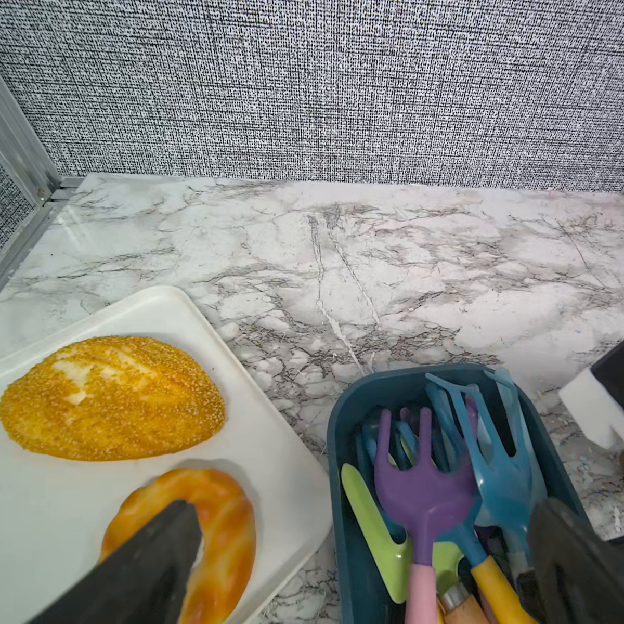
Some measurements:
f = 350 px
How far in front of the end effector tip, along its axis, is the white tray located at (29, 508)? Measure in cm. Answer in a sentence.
Ignoring sideways offset, the white tray located at (29, 508) is ahead of the fingertips along the approach axis by 11.0 cm.
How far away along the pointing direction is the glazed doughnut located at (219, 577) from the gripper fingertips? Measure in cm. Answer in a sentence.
Along the tool axis, the glazed doughnut located at (219, 577) sits beyond the tool tip by 6.6 cm.
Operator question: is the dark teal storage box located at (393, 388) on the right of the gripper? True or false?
true
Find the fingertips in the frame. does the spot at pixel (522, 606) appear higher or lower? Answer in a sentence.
The spot at pixel (522, 606) is lower in the frame.
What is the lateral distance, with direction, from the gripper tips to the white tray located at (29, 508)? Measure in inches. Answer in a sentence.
Seen from the wrist camera, the white tray located at (29, 508) is offset from the fingertips by 9.6 in to the left.
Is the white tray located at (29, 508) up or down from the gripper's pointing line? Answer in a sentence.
In the tool frame, the vertical direction toward the white tray located at (29, 508) is down.
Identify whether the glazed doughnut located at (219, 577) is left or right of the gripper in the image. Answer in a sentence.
To bring the tool in line with the glazed doughnut located at (219, 577), nudge it left.
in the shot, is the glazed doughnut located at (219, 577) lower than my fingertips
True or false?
True.
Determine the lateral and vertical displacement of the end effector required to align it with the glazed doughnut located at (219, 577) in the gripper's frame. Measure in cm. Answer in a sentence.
The sideways and vertical offset from the gripper's axis to the glazed doughnut located at (219, 577) is 8.8 cm to the left and 15.0 cm down.
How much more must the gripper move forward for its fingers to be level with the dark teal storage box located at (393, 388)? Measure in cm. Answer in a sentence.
Looking down the gripper's axis, the fingertips are behind the dark teal storage box located at (393, 388) by 16.8 cm.
